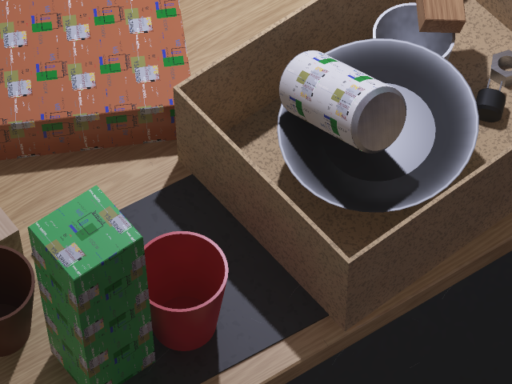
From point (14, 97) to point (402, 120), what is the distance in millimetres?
397

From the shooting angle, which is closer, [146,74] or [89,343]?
[89,343]

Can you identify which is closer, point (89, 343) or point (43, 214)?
point (89, 343)

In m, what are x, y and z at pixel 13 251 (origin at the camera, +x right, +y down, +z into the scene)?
(-0.225, 0.055, 1.756)

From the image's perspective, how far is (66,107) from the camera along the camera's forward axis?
1.884 metres

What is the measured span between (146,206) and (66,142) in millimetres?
108

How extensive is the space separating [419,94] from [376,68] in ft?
0.170

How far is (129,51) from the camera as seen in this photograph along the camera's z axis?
192.4cm

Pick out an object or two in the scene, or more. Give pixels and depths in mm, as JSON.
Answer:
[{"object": "charger", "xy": [490, 104], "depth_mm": 1919}, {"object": "box", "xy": [94, 290], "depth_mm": 1614}]

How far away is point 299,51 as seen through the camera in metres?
1.925

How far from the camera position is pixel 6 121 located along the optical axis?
73.80 inches

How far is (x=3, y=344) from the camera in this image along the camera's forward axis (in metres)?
1.763

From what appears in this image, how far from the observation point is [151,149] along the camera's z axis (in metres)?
1.926

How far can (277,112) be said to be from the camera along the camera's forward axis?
6.392ft

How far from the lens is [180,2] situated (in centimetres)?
203.8

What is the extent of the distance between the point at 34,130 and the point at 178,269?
0.222 m

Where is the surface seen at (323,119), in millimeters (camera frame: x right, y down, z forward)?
(64, -68, 1783)
